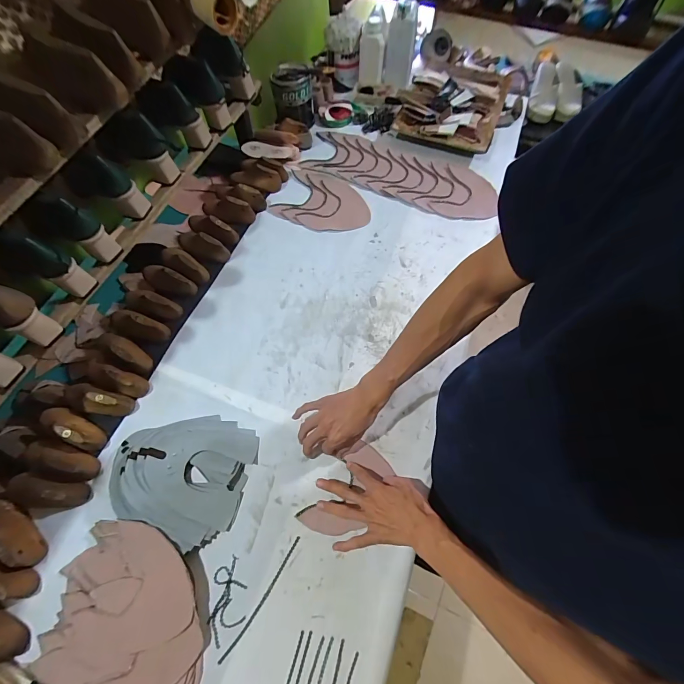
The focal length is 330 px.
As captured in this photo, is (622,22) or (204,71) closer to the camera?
(204,71)

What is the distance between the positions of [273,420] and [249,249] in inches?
16.51

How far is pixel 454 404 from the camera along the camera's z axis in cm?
50.4

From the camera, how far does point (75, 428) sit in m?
0.59

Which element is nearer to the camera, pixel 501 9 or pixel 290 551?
pixel 290 551

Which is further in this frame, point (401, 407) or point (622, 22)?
point (622, 22)

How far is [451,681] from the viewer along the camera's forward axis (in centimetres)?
116.2

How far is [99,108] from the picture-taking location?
58.0 centimetres

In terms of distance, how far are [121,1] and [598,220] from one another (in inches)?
31.74

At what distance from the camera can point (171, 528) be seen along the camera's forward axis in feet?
1.74

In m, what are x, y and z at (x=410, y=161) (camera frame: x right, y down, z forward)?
(0.188, -0.495, 0.918)

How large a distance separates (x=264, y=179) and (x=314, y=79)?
1.248ft

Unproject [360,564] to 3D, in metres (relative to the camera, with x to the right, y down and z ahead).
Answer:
(0.031, 0.358, 0.539)

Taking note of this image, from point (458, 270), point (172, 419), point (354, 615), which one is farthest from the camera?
point (172, 419)

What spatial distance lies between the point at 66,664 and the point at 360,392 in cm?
57.0

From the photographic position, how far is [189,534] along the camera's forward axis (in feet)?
1.76

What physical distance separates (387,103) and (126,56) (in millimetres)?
676

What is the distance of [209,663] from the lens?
0.49m

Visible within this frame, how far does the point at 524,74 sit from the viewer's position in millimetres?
1233

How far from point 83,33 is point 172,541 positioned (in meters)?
0.80

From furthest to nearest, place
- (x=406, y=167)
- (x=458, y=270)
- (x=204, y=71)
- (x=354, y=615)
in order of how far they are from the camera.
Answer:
(x=406, y=167) > (x=204, y=71) > (x=354, y=615) > (x=458, y=270)

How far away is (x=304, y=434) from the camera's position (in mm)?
561

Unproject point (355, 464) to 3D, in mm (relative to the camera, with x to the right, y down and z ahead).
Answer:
(24, 217, 593)
